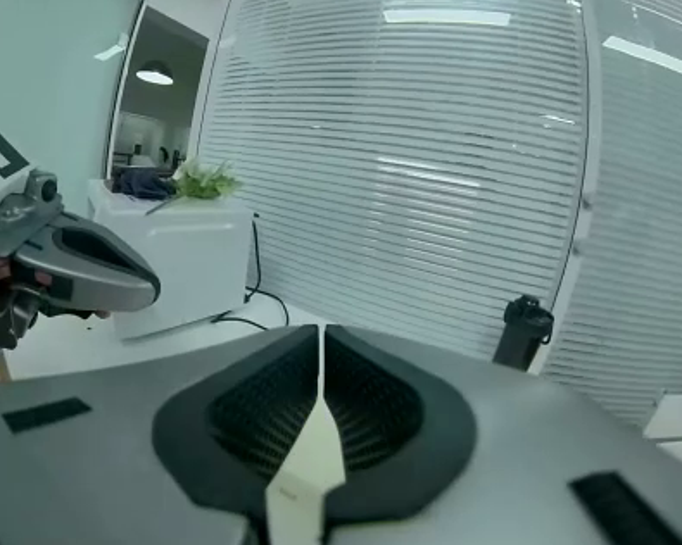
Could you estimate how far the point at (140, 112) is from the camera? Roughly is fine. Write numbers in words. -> One hundred twenty-four centimetres
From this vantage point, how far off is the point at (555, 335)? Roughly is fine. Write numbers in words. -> Fifty-one centimetres
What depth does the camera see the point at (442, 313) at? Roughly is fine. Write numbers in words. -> Sixty-one centimetres
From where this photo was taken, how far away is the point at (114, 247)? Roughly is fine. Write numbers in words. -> Seventeen centimetres
